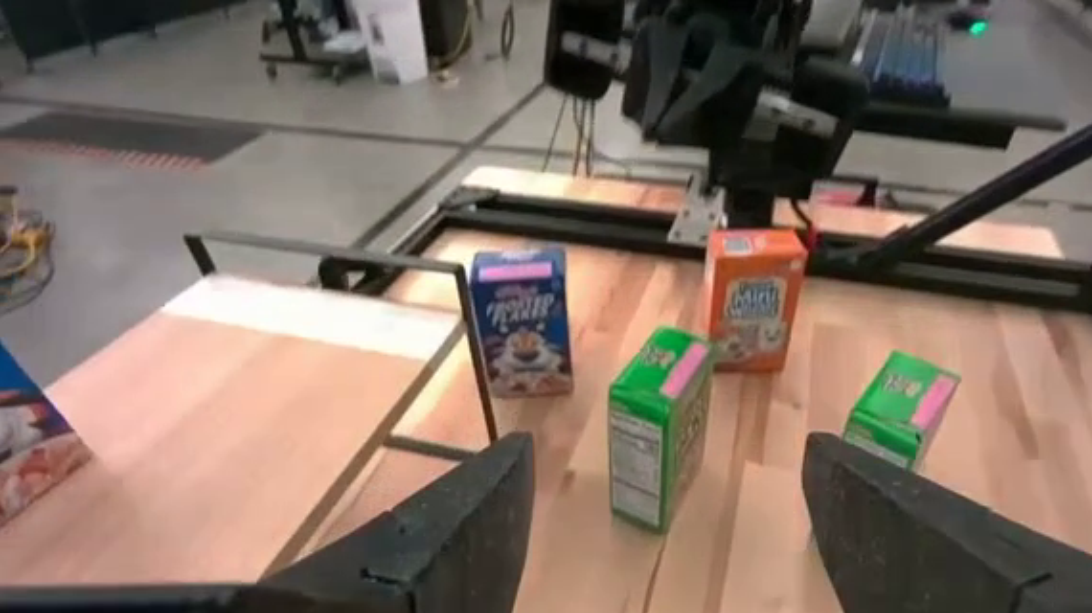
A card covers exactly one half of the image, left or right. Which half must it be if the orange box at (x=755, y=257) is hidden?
right
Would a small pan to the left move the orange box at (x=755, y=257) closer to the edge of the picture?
yes
